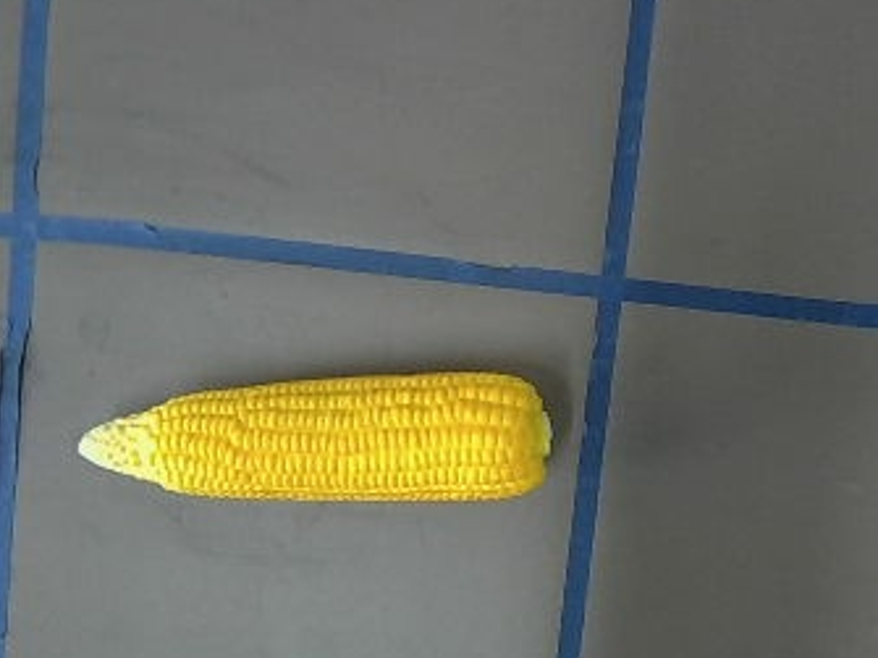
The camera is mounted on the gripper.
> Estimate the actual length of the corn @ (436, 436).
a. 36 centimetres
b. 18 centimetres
b
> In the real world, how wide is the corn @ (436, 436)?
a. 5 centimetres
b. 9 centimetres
a
